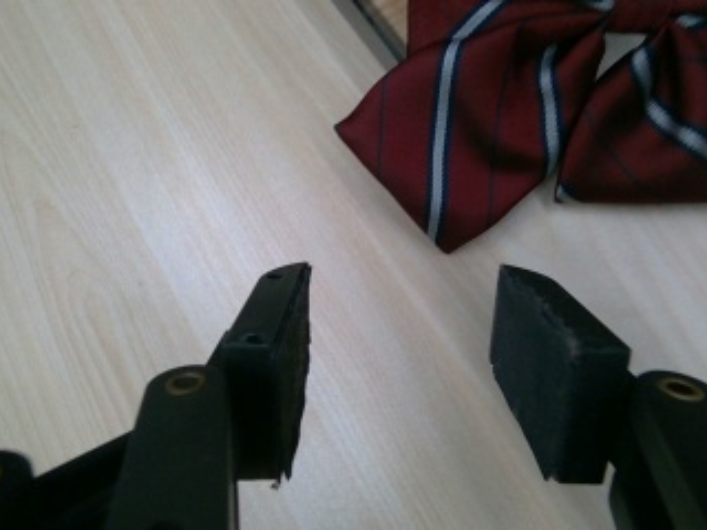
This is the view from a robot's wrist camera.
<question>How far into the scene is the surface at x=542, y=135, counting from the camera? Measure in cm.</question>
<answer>15.6 cm</answer>
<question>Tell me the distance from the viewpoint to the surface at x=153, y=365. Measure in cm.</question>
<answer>19.8 cm</answer>
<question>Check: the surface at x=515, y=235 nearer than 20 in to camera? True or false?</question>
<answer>true</answer>
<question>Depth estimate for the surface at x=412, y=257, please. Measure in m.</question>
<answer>0.182 m</answer>
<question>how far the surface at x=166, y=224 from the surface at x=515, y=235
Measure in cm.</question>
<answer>14.2 cm</answer>
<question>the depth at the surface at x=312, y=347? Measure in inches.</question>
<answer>7.3 in</answer>
